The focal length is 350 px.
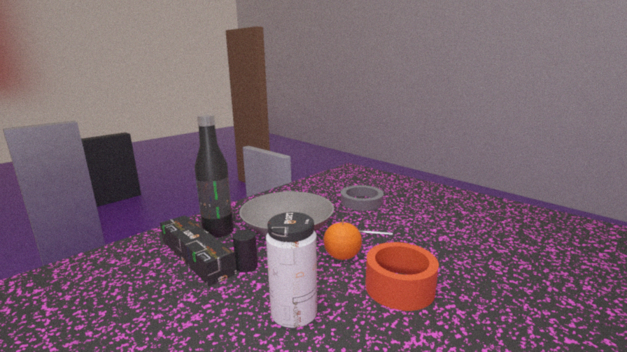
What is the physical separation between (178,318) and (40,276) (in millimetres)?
274

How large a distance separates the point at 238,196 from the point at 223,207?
2.11 meters

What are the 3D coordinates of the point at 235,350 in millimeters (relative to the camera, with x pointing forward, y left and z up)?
(407, 91, -205)

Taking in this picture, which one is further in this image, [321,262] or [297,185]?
[297,185]

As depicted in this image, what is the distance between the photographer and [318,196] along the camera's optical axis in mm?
750

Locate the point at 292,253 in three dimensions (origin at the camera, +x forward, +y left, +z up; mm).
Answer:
(401, 25, -90)

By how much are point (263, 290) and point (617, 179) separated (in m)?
2.63

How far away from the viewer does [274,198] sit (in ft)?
2.51

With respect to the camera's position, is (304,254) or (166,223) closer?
(304,254)

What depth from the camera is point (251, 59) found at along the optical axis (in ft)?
8.43

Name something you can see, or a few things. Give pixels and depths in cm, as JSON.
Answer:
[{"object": "box", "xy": [199, 249], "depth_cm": 54.8}, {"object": "jar", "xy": [292, 269], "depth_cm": 40.7}]

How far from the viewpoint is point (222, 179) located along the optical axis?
0.64m

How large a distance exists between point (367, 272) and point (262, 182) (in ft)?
5.61

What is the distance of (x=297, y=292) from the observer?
418mm

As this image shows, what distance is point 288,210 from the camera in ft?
2.49

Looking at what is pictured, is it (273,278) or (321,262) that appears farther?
(321,262)

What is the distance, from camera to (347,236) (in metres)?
0.56

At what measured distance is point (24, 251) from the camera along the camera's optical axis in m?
1.97
